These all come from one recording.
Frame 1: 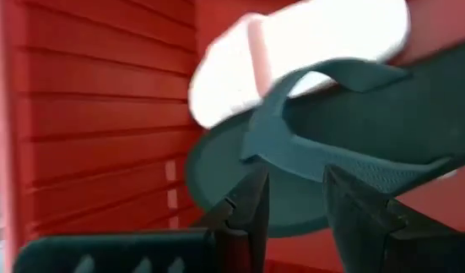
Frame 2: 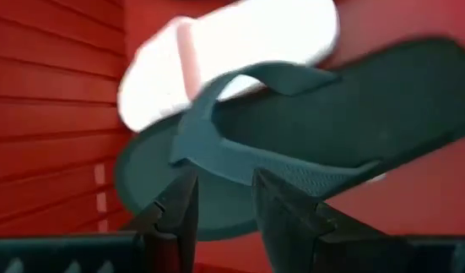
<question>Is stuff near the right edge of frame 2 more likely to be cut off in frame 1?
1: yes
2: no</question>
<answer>1: yes</answer>
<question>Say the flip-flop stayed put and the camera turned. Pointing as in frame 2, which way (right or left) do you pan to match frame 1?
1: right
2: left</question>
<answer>2: left</answer>
